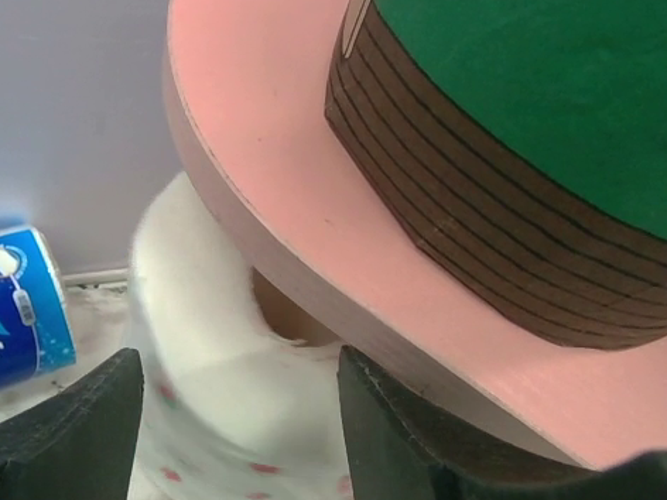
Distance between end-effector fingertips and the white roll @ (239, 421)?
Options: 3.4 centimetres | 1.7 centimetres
1.7 centimetres
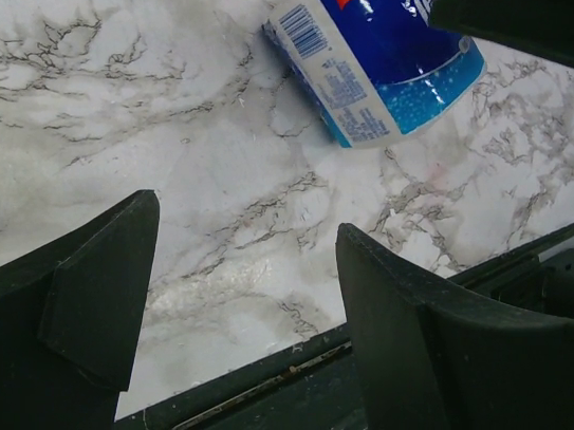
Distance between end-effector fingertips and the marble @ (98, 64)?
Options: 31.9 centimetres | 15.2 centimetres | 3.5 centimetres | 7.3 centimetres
15.2 centimetres
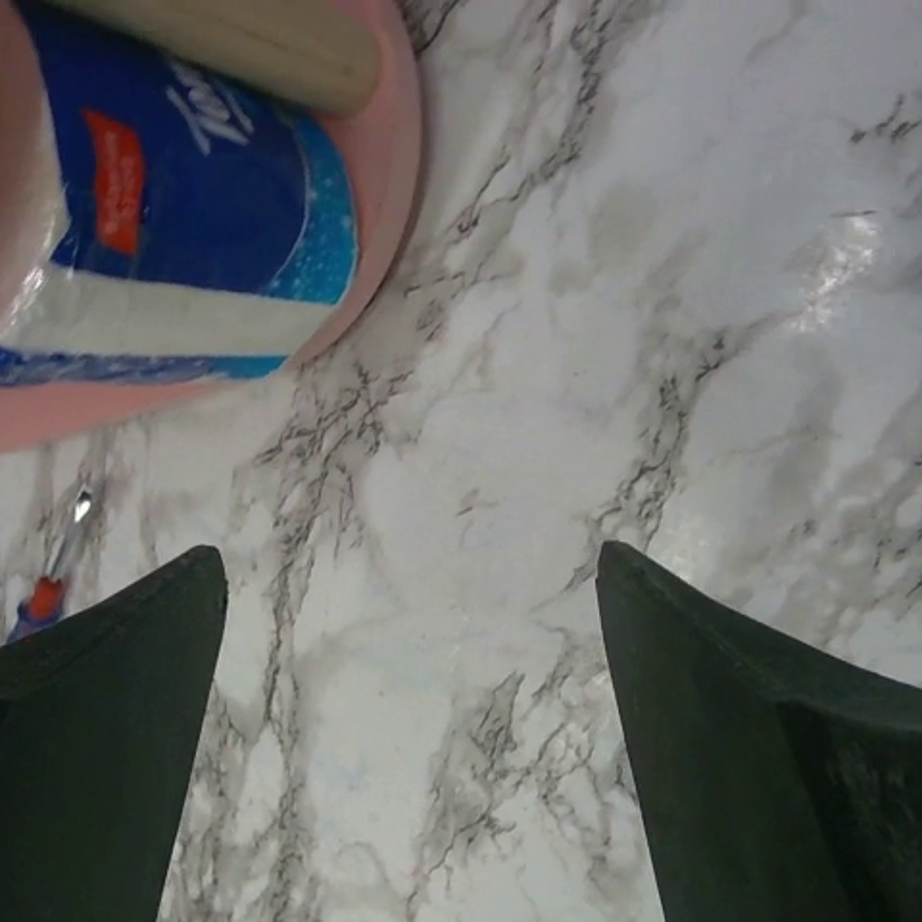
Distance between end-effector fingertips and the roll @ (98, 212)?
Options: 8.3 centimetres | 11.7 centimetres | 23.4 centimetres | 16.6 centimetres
11.7 centimetres
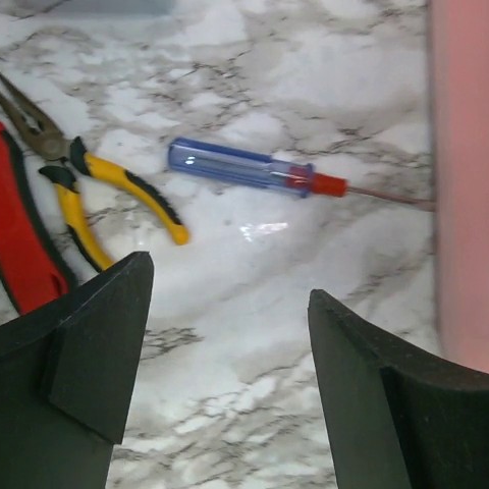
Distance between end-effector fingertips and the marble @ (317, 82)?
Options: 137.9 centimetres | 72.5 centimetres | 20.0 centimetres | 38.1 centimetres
20.0 centimetres
